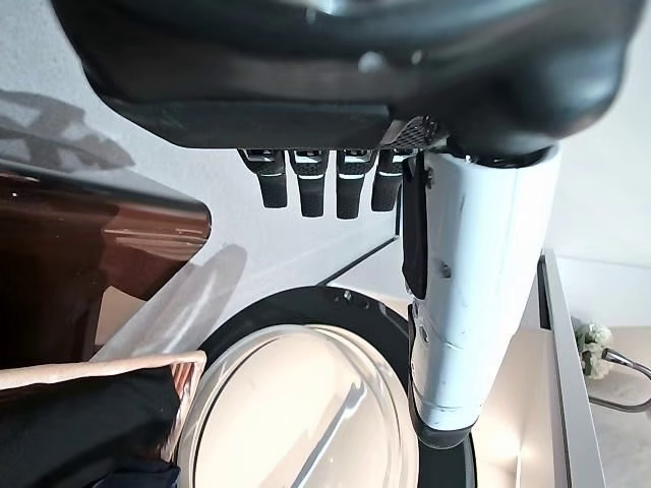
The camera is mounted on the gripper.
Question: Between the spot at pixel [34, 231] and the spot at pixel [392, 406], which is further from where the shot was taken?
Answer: The spot at pixel [392, 406].

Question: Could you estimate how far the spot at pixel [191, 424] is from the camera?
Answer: 0.416m.

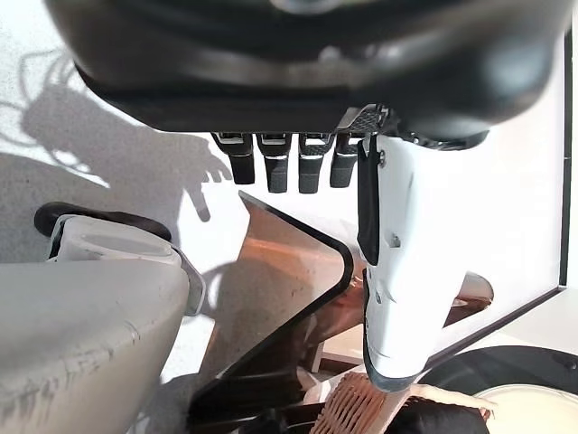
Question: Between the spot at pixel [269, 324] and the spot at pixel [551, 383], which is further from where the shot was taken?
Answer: The spot at pixel [269, 324].

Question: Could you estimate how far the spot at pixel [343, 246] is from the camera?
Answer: 0.280m.

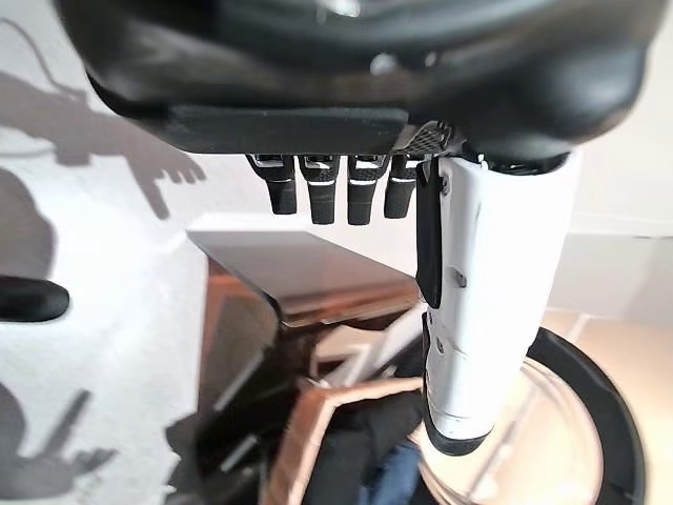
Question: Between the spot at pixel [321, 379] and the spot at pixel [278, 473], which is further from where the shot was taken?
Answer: The spot at pixel [321, 379].

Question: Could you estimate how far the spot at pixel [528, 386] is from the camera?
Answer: 0.586m.

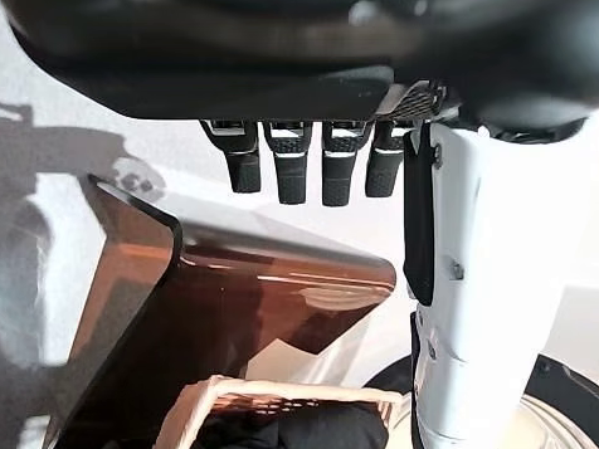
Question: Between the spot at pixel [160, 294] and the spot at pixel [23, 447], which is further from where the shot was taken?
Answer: The spot at pixel [23, 447].

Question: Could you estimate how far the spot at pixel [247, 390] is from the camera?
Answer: 0.308m.

